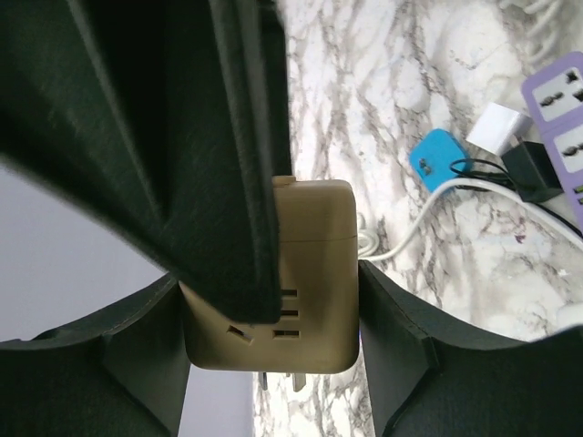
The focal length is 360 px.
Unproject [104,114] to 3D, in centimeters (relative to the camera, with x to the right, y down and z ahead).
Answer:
(-3.3, -1.9, 6.1)

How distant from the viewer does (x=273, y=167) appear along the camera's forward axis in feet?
0.538

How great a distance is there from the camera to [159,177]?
69 mm

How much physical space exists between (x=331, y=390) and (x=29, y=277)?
0.476m

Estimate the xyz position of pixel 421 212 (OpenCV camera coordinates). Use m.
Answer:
(0.146, -0.012, 0.411)

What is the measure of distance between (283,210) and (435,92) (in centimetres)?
40.1

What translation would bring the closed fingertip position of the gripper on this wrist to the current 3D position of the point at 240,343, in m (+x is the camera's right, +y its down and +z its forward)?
(-0.010, 0.018, -0.041)

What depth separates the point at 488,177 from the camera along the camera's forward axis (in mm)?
354

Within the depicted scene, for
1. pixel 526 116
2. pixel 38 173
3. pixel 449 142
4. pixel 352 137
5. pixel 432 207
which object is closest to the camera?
pixel 38 173

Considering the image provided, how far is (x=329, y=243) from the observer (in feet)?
0.328

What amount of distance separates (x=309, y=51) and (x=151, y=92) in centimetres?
65.5

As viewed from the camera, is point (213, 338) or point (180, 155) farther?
point (213, 338)

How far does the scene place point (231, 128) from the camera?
0.067m

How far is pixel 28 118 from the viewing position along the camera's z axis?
0.062 metres

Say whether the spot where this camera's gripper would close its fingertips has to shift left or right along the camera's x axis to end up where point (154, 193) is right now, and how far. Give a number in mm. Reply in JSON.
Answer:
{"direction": "left", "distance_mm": 21}

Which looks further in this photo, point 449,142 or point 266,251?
point 449,142

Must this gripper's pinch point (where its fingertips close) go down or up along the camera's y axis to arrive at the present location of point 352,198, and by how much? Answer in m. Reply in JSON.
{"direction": "up", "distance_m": 0.026}

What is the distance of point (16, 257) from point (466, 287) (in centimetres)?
60.2

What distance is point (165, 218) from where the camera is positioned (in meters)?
0.073

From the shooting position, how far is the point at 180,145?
0.225ft

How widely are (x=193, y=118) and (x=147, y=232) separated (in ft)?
0.084

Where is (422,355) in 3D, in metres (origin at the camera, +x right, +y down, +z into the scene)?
(0.025, 0.026, 0.071)

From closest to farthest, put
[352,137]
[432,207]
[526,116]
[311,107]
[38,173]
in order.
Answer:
1. [38,173]
2. [526,116]
3. [432,207]
4. [352,137]
5. [311,107]

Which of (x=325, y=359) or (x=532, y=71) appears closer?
(x=325, y=359)

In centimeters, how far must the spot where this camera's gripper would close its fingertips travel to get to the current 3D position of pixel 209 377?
61.8

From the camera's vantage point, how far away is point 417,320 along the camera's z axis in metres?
0.084

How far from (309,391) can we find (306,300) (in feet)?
1.745
